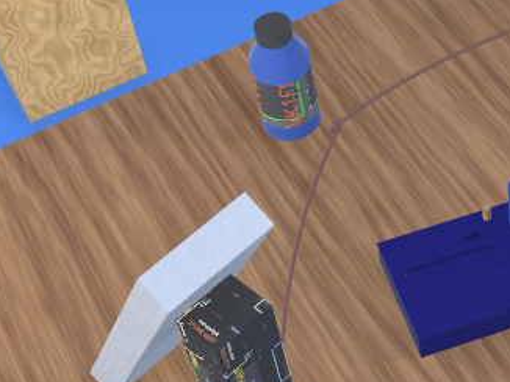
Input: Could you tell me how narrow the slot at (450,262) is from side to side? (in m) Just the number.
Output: 0.012
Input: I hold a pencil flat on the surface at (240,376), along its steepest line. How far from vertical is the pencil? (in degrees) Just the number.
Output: 0
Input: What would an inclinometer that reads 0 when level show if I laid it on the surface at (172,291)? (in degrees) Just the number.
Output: 32
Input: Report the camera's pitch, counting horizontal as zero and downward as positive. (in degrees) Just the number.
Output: 47
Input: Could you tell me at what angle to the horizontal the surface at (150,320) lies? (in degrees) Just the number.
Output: 89
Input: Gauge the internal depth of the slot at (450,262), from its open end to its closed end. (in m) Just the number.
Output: 0.003
